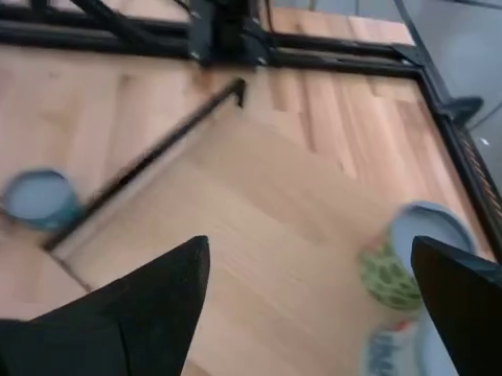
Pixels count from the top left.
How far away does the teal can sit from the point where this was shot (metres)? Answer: 0.364
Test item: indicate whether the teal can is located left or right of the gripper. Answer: left
